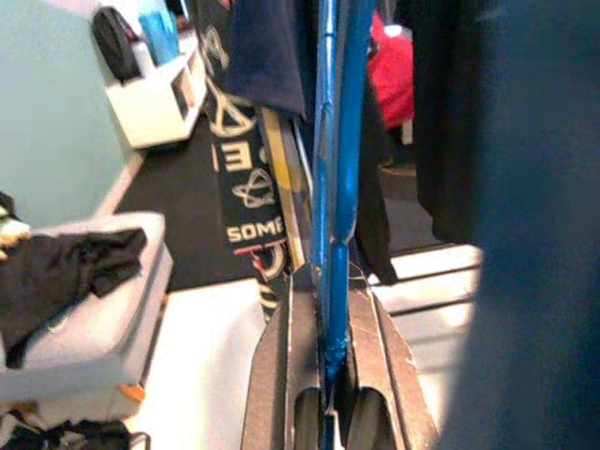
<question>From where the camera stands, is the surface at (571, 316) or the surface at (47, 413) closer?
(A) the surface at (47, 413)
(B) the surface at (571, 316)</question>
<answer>B</answer>
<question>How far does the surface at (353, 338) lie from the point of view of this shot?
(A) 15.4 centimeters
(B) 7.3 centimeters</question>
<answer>B</answer>
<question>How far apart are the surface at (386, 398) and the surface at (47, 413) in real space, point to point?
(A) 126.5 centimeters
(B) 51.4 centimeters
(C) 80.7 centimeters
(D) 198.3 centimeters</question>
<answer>A</answer>
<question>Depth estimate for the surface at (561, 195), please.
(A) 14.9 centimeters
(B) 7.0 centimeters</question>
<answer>B</answer>
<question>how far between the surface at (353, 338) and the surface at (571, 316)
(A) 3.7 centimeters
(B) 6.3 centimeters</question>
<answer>A</answer>
